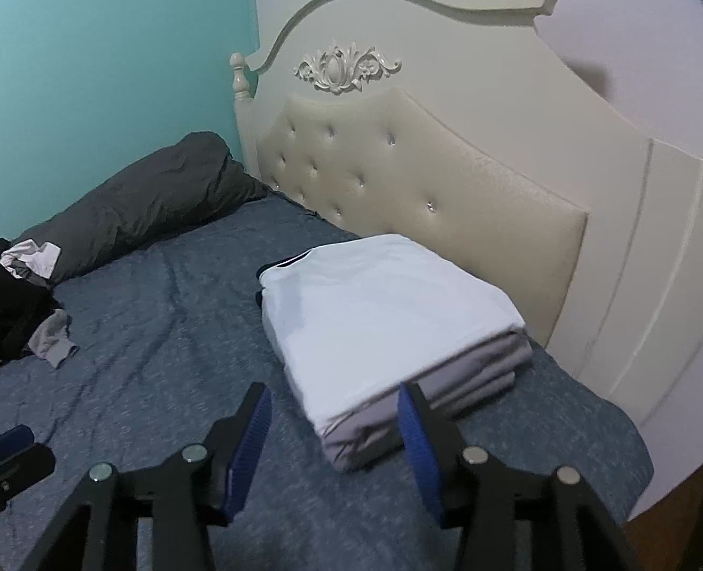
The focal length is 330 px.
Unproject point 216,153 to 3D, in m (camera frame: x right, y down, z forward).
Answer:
(-0.430, -0.436, 0.939)

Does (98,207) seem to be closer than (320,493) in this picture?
No

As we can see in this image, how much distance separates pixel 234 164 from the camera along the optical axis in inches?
38.15

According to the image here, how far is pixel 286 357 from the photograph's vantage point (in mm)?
356

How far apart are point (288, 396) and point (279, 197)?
0.779m

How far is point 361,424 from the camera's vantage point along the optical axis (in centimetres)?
27.1

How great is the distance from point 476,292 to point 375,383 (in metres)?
0.163

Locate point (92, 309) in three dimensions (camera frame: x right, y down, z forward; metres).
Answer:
(-0.665, 0.048, 0.654)

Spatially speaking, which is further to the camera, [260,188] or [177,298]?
[260,188]

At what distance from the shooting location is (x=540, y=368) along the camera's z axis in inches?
14.91

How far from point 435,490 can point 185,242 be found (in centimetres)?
99.6

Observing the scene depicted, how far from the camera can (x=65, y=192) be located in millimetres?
859

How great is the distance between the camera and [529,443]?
30.1 cm

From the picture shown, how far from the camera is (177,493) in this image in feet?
0.189

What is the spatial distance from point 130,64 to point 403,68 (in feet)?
3.457

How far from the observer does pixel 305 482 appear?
31.1 cm

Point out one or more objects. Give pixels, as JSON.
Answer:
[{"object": "wooden floor", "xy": [683, 518]}]

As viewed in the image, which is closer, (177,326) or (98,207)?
(177,326)
